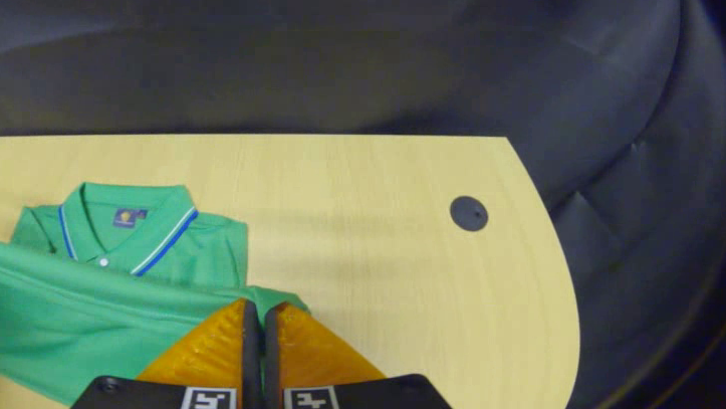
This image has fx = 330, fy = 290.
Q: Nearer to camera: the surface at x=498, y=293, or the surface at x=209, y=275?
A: Looks like the surface at x=209, y=275.
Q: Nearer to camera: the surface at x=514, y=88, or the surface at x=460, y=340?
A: Looks like the surface at x=460, y=340.
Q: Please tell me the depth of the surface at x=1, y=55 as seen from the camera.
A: 16.5 centimetres, roughly.
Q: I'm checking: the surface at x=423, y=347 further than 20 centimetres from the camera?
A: Yep.
